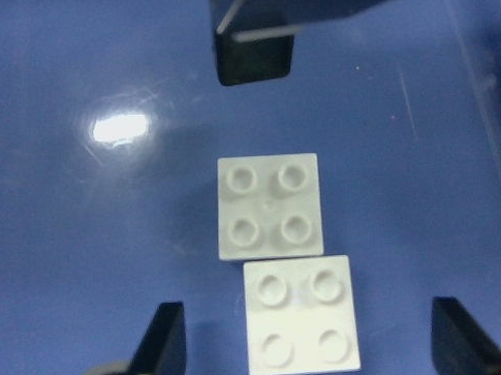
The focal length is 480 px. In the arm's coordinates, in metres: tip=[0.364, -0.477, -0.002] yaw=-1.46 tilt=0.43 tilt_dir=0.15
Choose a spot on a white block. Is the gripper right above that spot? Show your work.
White block: pixel (300, 300)
Going straight down, the gripper lands at: (306, 317)
Error right in the image ≈ -0.002 m
Error up in the image ≈ 0.005 m
Image right, in the arm's axes = (cos(yaw), sin(yaw)) = (cos(-1.46), sin(-1.46)) = (0.111, -0.994)
Image up, in the arm's axes = (-sin(yaw), cos(yaw)) = (0.994, 0.111)
Move = error right · image right + error up · image up = -0.002 · (0.111, -0.994) + 0.005 · (0.994, 0.111) = (0.005, 0.003) m
Goal = tip + move = (0.364, -0.477) + (0.005, 0.003) = (0.369, -0.474) m
Length of the move = √(0.005² + 0.003²) = 0.006 m
Lined up (within 0.02 m)? 0.006 < 0.02, so yes
